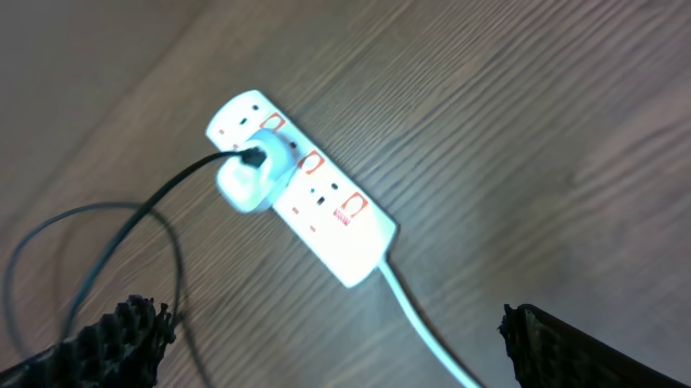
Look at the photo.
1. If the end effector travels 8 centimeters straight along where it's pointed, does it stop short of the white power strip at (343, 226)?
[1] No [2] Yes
[2]
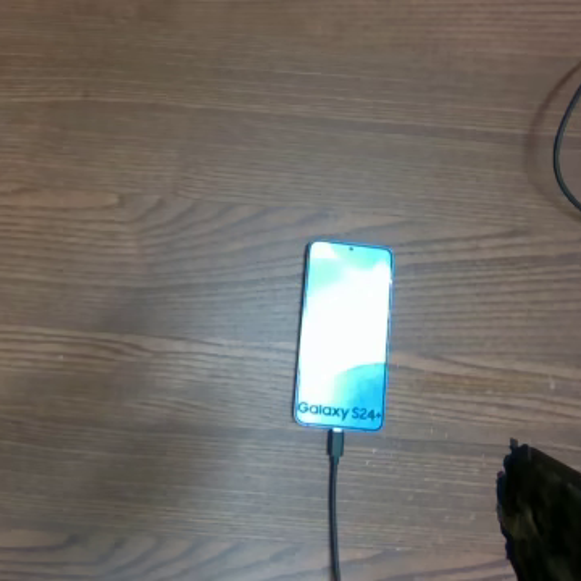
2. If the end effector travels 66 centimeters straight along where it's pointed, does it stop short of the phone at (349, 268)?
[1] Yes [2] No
[2]
